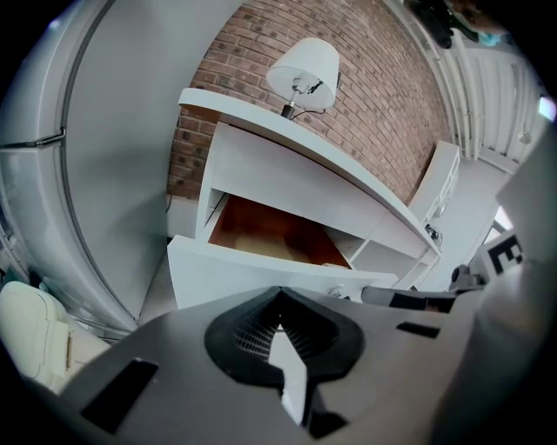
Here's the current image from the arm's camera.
(1) Would the spot at pixel (271, 183) be more than 29 cm from the camera in this shot? (yes/no)
Solution: No.
(2) Would the spot at pixel (325, 252) be more than 50 cm from the camera in this shot? (yes/no)
Solution: No.
(3) Would the spot at pixel (199, 169) be more than 40 cm from the camera in this shot? (yes/no)
Solution: Yes.
(4) Would the spot at pixel (370, 162) be more than 50 cm from the camera in this shot? (yes/no)
Solution: Yes.
(5) Would the spot at pixel (161, 240) be more than 30 cm from the camera in this shot? (yes/no)
Solution: Yes.
